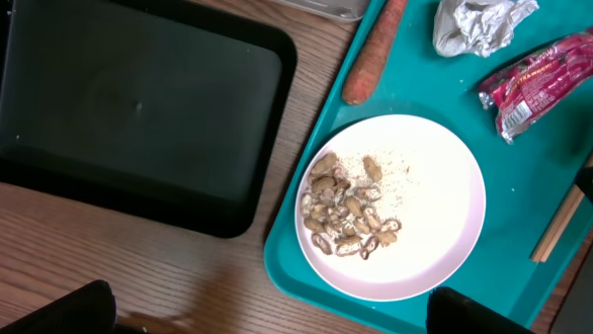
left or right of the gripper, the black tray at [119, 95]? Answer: Looks like left.
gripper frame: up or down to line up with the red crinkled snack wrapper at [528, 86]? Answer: The gripper should go up.
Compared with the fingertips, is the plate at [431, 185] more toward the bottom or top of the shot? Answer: The plate at [431, 185] is nearer the top of the shot than the fingertips.
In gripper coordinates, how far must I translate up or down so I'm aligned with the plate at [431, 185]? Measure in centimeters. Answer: Move the gripper 7.4 cm down.
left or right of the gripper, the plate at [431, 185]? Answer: Looks like right.
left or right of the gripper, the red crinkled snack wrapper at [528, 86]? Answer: Looks like right.
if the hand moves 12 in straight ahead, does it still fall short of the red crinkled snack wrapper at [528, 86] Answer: nope
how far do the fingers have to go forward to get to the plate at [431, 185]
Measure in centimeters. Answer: 22.2 cm ahead.
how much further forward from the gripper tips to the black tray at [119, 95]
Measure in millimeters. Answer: That'd be 239 mm.
